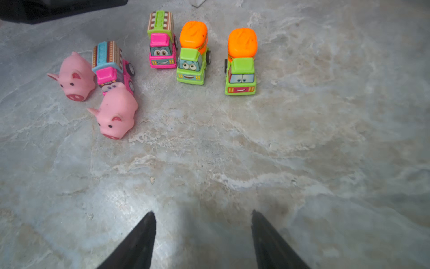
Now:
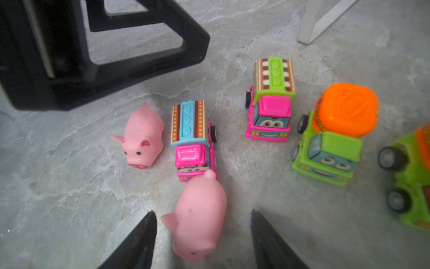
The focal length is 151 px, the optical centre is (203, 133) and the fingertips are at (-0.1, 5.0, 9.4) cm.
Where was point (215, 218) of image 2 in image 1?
[123, 105]
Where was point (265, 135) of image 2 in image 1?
[160, 62]
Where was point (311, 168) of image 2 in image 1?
[182, 74]
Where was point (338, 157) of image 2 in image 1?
[187, 61]
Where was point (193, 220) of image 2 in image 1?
[108, 108]
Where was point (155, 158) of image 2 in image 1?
[88, 92]
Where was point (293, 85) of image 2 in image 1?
[169, 26]
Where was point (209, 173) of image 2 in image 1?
[120, 85]
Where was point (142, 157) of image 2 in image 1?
[76, 88]
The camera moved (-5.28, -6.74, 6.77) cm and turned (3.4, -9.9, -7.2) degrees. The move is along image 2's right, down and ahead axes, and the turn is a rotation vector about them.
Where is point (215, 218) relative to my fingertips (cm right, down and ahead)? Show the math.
Same point in image 1: (123, 105)
Lens distortion: small
With the camera's turn undone = (123, 105) rotated by (-3.4, 9.9, 7.2) degrees = (158, 108)
Disparity in y = 108 - 218 = -110 px
Pixels from centre = 108 - 133 = -25 px
Depth = (focal length * move down - pixels from centre * move ahead) / disparity = (151 * (-6.74) - (-25) * 6.77) / (-110) = (-1017.74 - (-169.25)) / (-110) = -848.49 / (-110) = 7.7 cm
Right of the camera ≈ 0.6 cm
Down from the camera ≈ 4.0 cm
From the fingertips = (right, down, depth) - fingertips = (0.6, 4.0, 7.7) - (-0.1, 5.0, 9.4) = (0.7, -1.0, -1.7) cm
Would the fingertips close on that exact spot? maybe
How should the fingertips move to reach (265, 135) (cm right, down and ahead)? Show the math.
Same point in image 1: (160, 62)
Lens distortion: small
With the camera's turn undone = (160, 62) rotated by (-3.4, 9.9, 7.2) degrees = (196, 71)
Disparity in x = 196 - 265 = -69 px
Pixels from centre = 196 - 203 = -7 px
Depth = (focal length * move right - pixels from centre * move ahead) / disparity = (151 * (-5.28) - (-7) * 6.77) / (-69) = (-797.28 - (-47.39)) / (-69) = -749.89 / (-69) = 10.9 cm
Right of the camera = (x - centre x) * depth / focal length = (265 - 203) * 10.9 / 151 = 4.5 cm
Down from the camera = (y - centre y) * depth / focal length = (135 - 133) * 10.9 / 151 = 0.1 cm
From the fingertips = (right, down, depth) - fingertips = (4.5, 0.1, 10.9) - (-0.1, 5.0, 9.4) = (4.6, -4.9, 1.5) cm
Would the fingertips close on that exact spot? no
